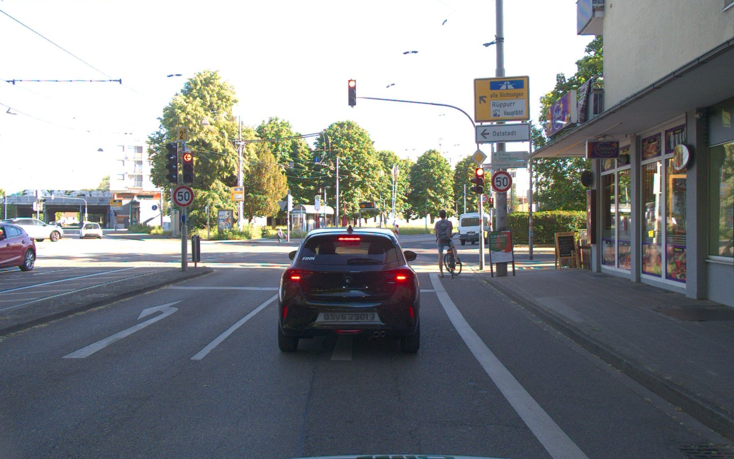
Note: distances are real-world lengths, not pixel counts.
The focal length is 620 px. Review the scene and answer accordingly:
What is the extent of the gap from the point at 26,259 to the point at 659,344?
717 inches

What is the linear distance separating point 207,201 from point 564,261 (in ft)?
144

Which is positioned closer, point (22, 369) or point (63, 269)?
point (22, 369)

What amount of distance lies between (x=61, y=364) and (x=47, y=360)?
0.25 m

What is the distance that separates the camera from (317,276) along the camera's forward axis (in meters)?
7.03

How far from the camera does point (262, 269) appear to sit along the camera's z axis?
19.6 m

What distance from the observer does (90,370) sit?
6.28 m

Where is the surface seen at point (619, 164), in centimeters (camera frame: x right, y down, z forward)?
(610, -144, 1528)

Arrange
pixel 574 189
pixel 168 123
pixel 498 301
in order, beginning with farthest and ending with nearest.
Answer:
1. pixel 168 123
2. pixel 574 189
3. pixel 498 301

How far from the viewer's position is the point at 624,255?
15.0 metres

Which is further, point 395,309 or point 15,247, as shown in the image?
point 15,247

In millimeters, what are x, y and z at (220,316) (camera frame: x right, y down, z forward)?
(-2492, 1401, 10046)

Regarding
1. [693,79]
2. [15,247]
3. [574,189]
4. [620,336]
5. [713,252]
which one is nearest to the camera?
[620,336]

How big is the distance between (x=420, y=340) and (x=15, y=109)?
34207mm

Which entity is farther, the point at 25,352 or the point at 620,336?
the point at 620,336

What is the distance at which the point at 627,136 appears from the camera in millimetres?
13967

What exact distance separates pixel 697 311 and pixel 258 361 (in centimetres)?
656

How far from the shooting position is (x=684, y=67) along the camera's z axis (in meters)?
7.88

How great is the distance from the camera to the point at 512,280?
50.1 ft

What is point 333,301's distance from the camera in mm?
6915

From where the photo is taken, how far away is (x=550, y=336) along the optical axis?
27.7 ft

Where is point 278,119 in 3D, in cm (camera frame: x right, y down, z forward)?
(-1169, -1251, 7667)

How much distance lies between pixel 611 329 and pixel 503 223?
30.3m
